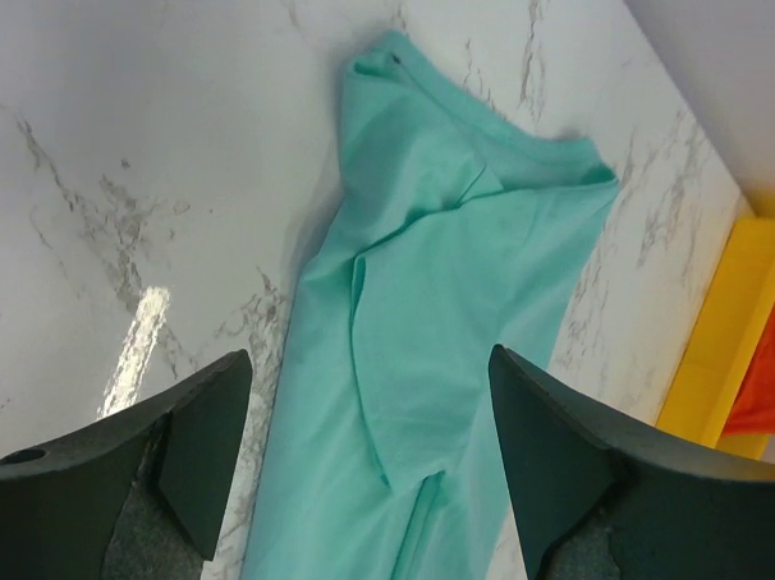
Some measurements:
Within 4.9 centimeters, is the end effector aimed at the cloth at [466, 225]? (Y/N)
N.

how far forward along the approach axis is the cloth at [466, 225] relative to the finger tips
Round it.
13 centimeters.

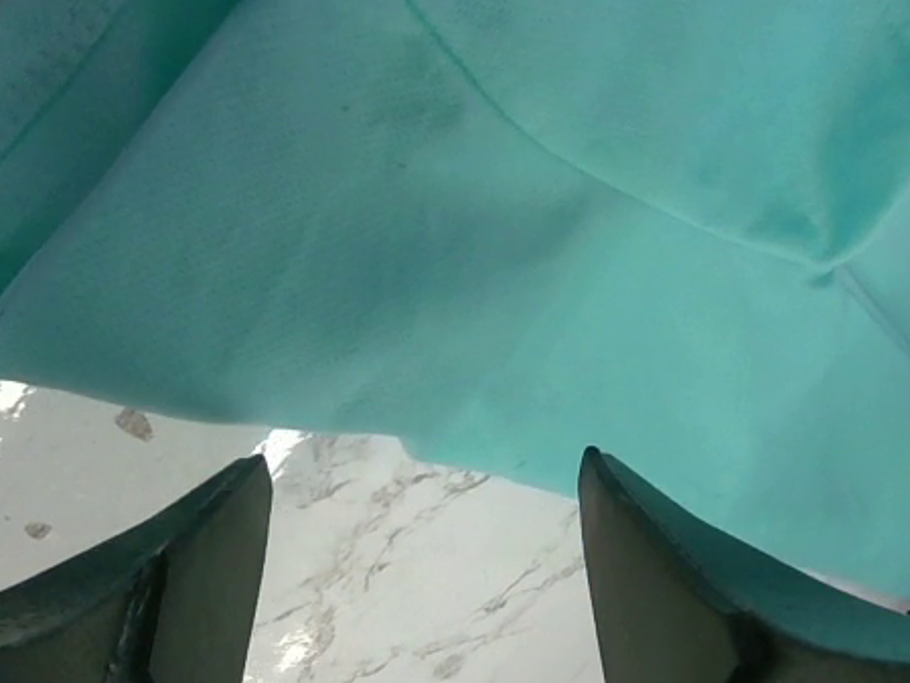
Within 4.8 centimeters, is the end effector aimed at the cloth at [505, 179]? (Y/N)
Y.

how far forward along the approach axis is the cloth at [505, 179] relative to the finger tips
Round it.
7 centimeters.

